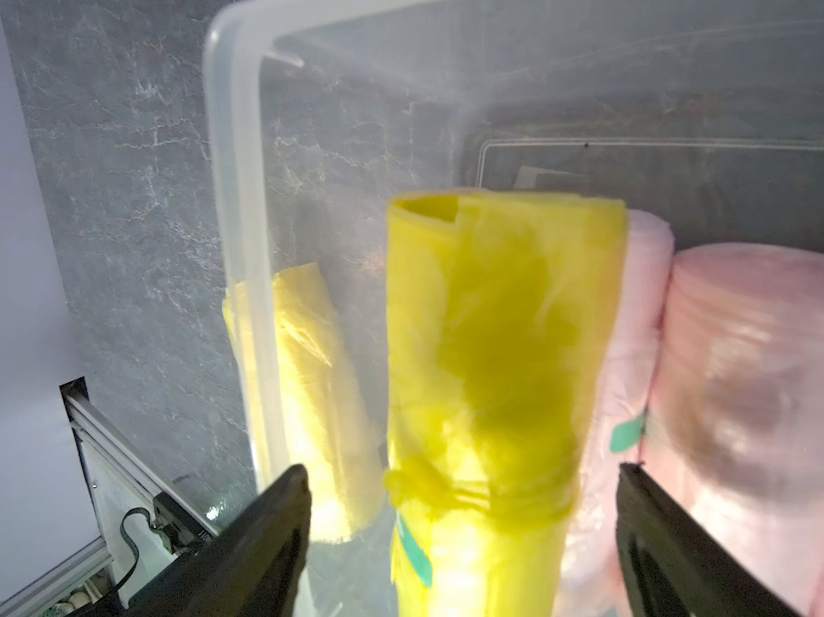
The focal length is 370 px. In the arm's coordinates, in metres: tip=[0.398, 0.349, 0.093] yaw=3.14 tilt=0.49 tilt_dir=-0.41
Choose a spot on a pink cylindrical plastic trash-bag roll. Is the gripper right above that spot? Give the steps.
Pink cylindrical plastic trash-bag roll: pixel (780, 327)
Spot straight below the gripper: (460, 490)
Offset right in the picture ≈ 0.063 m
Offset up in the picture ≈ 0.044 m
Picture right, in the arm's axes = (cos(yaw), sin(yaw)) = (cos(3.14), sin(3.14)) = (-1.000, 0.002)
Picture up, in the arm's axes = (-sin(yaw), cos(yaw)) = (-0.002, -1.000)
Move = offset right · picture right + offset up · picture up = 0.063 · (-1.000, 0.002) + 0.044 · (-0.002, -1.000) = (-0.063, -0.044) m
Target = tip + move = (0.398, 0.349) + (-0.063, -0.044) = (0.335, 0.305) m
Distance to move = √((-0.063)² + (-0.044)²) = 0.077 m
Lined up (within 0.02 m)? 0.077 ≥ 0.02, so no
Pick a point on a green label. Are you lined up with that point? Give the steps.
Green label: pixel (418, 558)
Spot straight below the gripper: (460, 490)
Offset right in the picture ≈ -0.006 m
Offset up in the picture ≈ -0.011 m
Picture right, in the arm's axes = (cos(yaw), sin(yaw)) = (cos(3.14), sin(3.14)) = (-1.000, 0.002)
Picture up, in the arm's axes = (-sin(yaw), cos(yaw)) = (-0.002, -1.000)
Move = offset right · picture right + offset up · picture up = -0.006 · (-1.000, 0.002) + (-0.011) · (-0.002, -1.000) = (0.006, 0.011) m
Target = tip + move = (0.398, 0.349) + (0.006, 0.011) = (0.404, 0.360) m
Distance to move = √(0.006² + 0.011²) = 0.013 m
Lined up (within 0.02 m)? 0.013 < 0.02, so yes
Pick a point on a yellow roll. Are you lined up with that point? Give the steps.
Yellow roll: pixel (330, 435)
Spot straight below the gripper: (460, 490)
Offset right in the picture ≈ -0.094 m
Offset up in the picture ≈ -0.046 m (as if seen from straight overhead; perspective puts the point's pixel above the landing spot)
Picture right, in the arm's axes = (cos(yaw), sin(yaw)) = (cos(3.14), sin(3.14)) = (-1.000, 0.002)
Picture up, in the arm's axes = (-sin(yaw), cos(yaw)) = (-0.002, -1.000)
Move = offset right · picture right + offset up · picture up = -0.094 · (-1.000, 0.002) + (-0.046) · (-0.002, -1.000) = (0.094, 0.046) m
Target = tip + move = (0.398, 0.349) + (0.094, 0.046) = (0.492, 0.395) m
Distance to move = √(0.094² + 0.046²) = 0.105 m
Lined up (within 0.02 m)? 0.105 ≥ 0.02, so no
